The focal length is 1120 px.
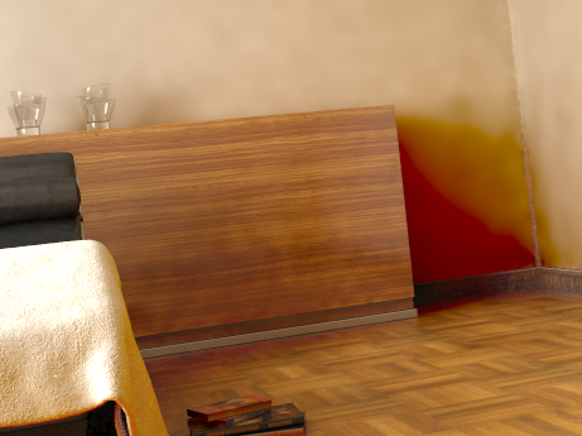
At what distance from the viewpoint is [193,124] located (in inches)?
179

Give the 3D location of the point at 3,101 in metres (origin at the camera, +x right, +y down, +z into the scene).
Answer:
(-1.20, -0.49, 4.82)

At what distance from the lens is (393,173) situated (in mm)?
4727

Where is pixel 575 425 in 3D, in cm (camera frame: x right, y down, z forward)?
(63, 45, 249)

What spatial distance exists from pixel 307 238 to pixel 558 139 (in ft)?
4.15

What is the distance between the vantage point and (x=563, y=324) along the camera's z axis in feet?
13.2

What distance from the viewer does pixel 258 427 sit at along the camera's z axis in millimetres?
2763

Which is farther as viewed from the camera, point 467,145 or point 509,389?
point 467,145

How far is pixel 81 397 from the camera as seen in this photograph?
7.71 feet

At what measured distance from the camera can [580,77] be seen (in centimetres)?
470

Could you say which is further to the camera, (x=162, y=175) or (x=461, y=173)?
(x=461, y=173)

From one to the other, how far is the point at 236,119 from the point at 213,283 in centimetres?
66

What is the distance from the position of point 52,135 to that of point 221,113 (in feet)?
2.81

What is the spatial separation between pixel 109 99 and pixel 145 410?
7.70 ft

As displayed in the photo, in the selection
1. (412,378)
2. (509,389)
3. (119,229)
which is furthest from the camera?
(119,229)

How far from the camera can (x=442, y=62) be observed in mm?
5244

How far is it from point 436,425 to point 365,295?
2031 millimetres

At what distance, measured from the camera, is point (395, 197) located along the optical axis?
4.73 meters

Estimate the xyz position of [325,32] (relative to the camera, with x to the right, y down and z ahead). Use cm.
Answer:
(15, -85, 512)

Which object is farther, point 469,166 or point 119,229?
point 469,166

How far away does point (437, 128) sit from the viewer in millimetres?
5239

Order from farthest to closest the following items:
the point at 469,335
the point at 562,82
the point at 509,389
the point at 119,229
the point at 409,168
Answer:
the point at 409,168, the point at 562,82, the point at 119,229, the point at 469,335, the point at 509,389

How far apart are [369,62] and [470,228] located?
3.01 ft
